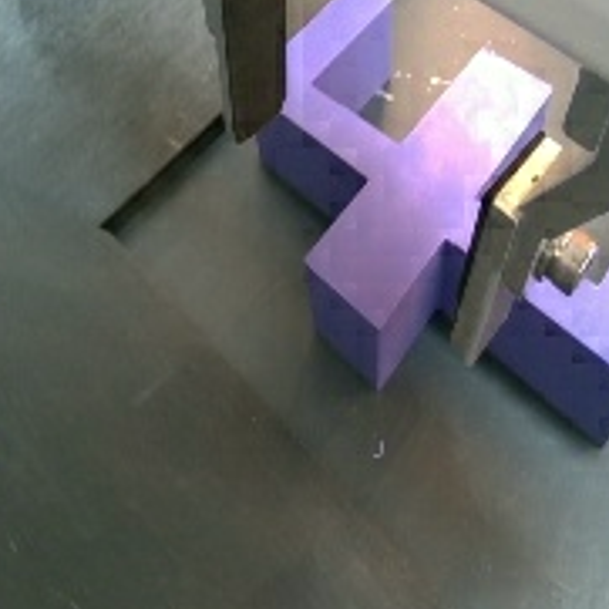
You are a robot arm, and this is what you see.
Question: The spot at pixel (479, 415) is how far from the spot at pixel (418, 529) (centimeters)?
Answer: Roughly 3.5 centimeters.

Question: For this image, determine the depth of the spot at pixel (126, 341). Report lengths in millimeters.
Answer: I'd say 155 millimeters.

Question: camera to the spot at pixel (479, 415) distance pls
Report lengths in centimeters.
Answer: I'd say 16.8 centimeters.

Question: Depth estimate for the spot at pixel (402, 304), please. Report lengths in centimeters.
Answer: That's 15.7 centimeters.

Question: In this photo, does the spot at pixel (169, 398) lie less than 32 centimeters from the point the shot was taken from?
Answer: Yes.

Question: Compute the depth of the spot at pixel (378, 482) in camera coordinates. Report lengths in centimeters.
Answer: That's 16.2 centimeters.

